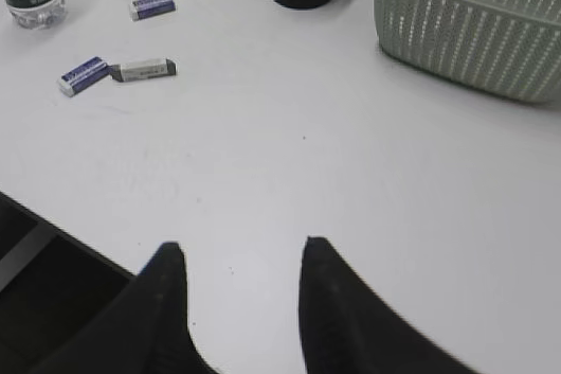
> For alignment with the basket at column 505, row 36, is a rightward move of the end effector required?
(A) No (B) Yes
B
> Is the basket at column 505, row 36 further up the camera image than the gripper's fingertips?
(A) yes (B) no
A
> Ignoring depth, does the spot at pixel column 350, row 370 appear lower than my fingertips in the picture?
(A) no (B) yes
B
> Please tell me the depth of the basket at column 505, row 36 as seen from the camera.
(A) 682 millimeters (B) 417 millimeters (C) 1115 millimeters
B
